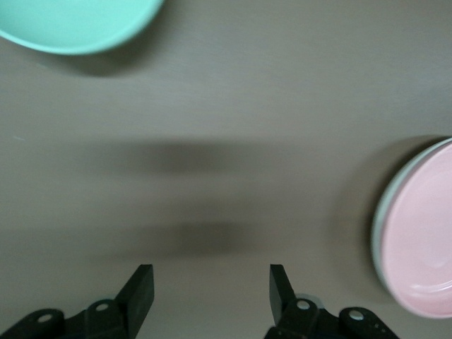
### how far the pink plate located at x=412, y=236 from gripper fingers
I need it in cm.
25.2 centimeters

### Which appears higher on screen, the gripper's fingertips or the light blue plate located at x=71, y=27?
the light blue plate located at x=71, y=27

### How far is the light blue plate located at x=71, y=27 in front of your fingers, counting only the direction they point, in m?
0.049 meters

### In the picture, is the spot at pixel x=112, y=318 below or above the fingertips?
below

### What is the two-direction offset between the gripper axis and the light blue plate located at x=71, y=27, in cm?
left: 10.4 centimeters, then up: 16.5 centimeters

